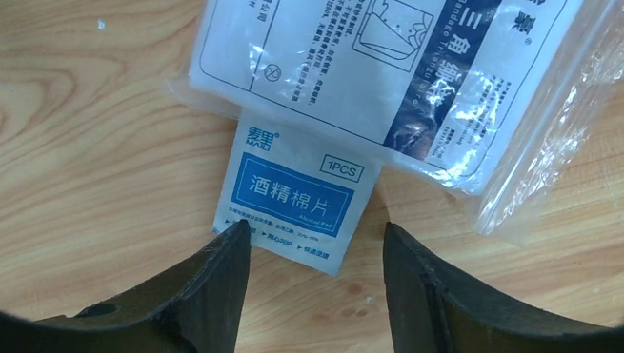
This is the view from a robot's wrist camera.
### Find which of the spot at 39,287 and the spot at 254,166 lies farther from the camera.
The spot at 39,287.

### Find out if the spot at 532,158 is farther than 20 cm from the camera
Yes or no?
No.

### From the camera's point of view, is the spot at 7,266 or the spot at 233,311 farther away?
The spot at 7,266.

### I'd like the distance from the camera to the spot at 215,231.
15.2 cm.

